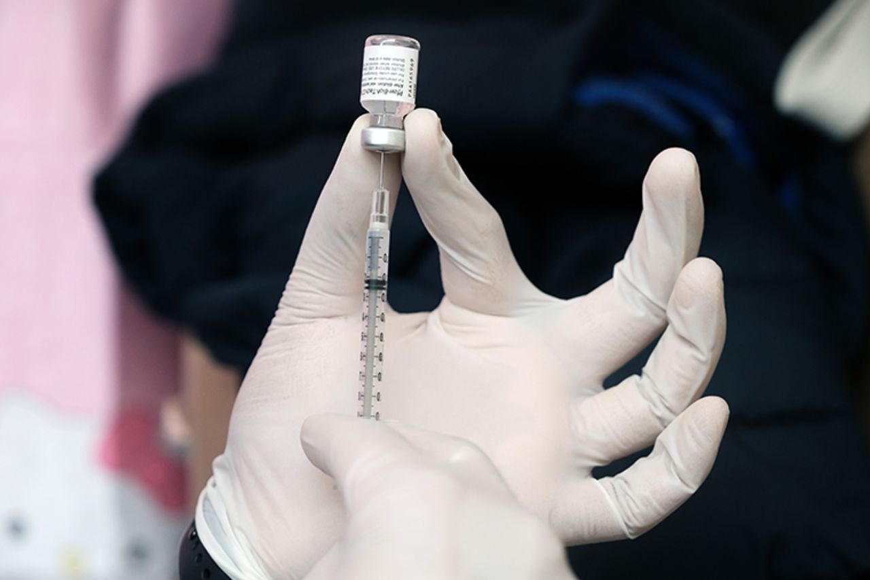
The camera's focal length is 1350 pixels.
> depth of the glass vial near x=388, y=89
The glass vial near x=388, y=89 is at a depth of 16.4 inches.
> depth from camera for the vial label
The camera is separated from the vial label by 16.4 inches.
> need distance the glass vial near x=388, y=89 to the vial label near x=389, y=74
The distance of the glass vial near x=388, y=89 from the vial label near x=389, y=74 is about 0.2 inches.
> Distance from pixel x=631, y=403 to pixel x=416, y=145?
A string stretched from pixel x=416, y=145 to pixel x=631, y=403 would measure 4.3 inches.
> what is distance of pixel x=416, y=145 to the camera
Along the camera's viewing axis, pixel x=416, y=145 is 16.5 inches out.
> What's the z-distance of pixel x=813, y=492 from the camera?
The camera sees pixel x=813, y=492 at a depth of 22.5 inches.
